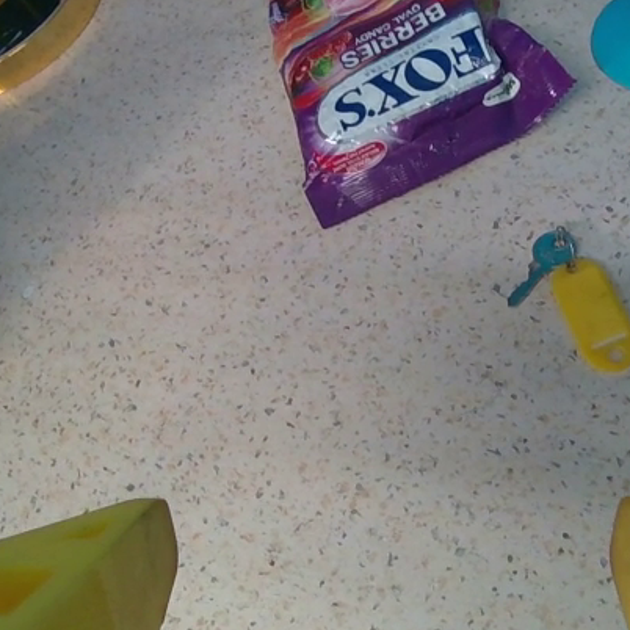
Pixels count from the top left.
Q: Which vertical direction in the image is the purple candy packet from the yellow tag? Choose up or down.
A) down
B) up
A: B
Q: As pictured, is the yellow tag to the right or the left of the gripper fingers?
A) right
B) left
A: A
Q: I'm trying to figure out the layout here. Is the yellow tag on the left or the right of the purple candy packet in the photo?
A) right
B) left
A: A
